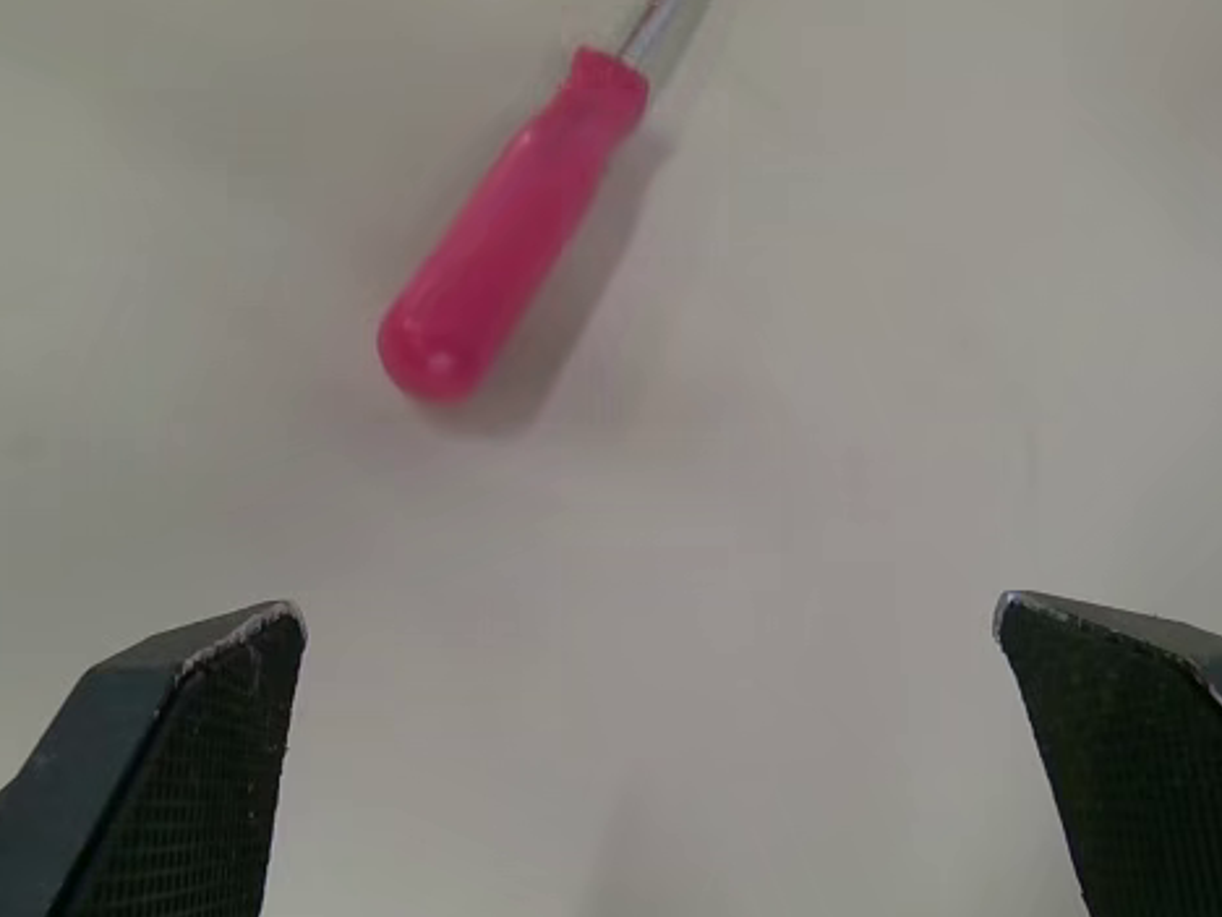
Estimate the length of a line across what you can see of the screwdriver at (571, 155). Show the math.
Actual span ≈ 2.0 cm
Edge pixels: (524, 124), (607, 179)
Span in pixels = √((607 − 524)² + (179 − 124)²) = 100 px
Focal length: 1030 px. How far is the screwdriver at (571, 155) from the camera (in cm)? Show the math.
Depth = focal length × actual span ÷ span in pixels = 1030 × 2.0 ÷ 100 = 20.6 cm
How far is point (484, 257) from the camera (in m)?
0.189
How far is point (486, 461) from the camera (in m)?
0.192
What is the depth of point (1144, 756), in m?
0.077
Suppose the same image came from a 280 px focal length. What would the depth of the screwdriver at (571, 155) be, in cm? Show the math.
Depth = focal length × actual span ÷ span in pixels = 280 × 2.0 ÷ 100 = 5.6 cm
